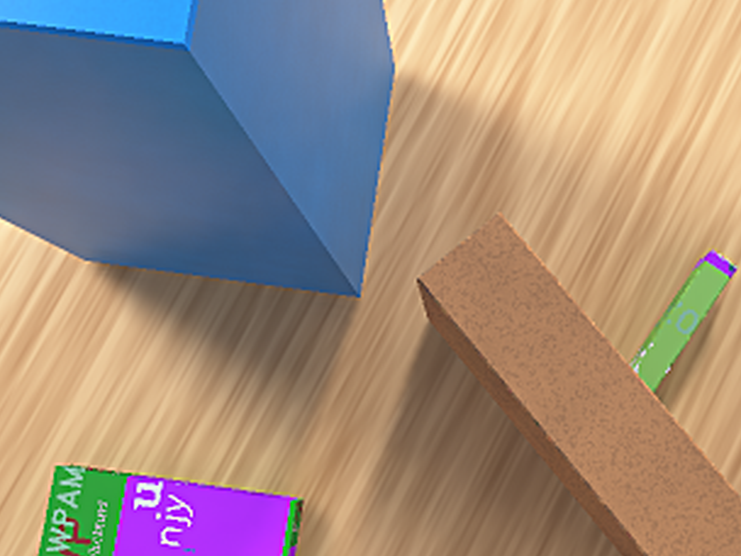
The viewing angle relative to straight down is 12°.
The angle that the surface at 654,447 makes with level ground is 0°.
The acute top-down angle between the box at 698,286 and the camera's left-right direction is 54°.
